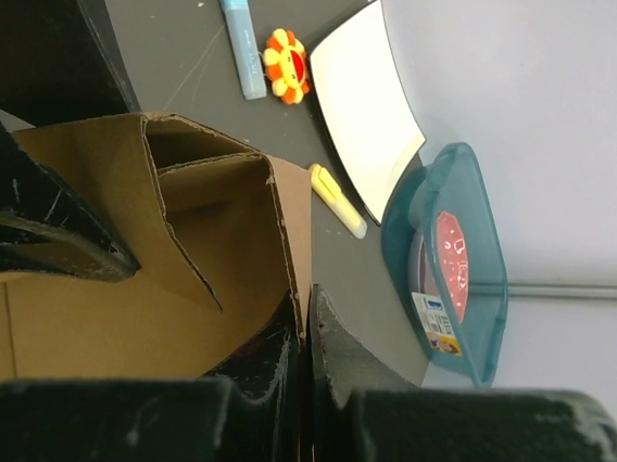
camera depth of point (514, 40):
55.0 centimetres.
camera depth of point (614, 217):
63.7 centimetres.
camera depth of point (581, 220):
66.5 centimetres.
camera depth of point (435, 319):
57.9 centimetres.
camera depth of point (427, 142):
70.0 centimetres.
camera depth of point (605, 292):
70.2 centimetres.
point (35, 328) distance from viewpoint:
17.2 centimetres.
